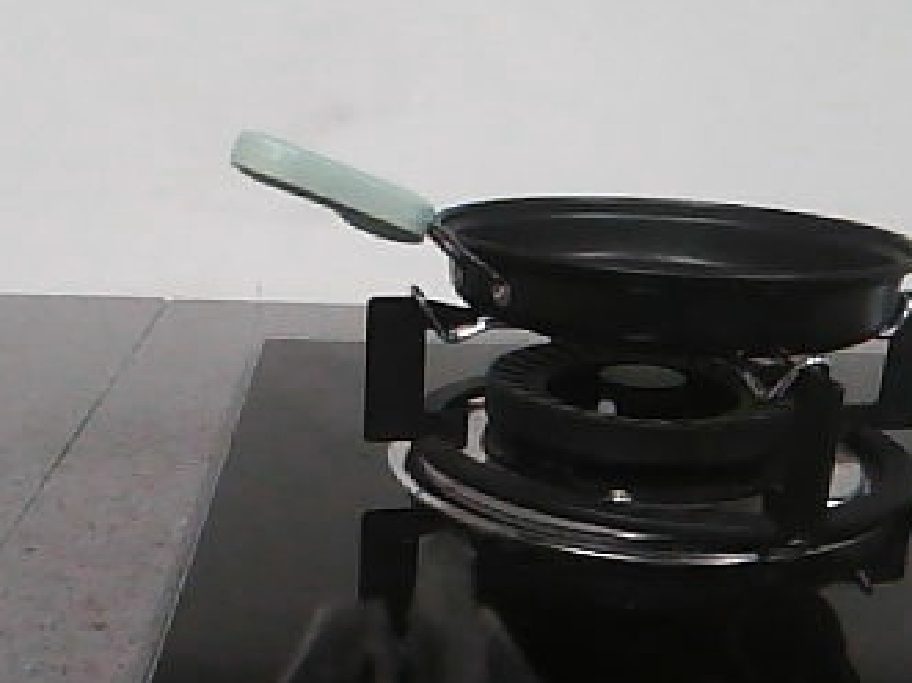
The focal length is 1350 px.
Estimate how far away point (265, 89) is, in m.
0.71
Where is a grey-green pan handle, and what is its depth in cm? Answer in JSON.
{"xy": [367, 199], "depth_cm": 39.4}
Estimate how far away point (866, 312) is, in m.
0.40
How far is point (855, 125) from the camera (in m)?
0.73
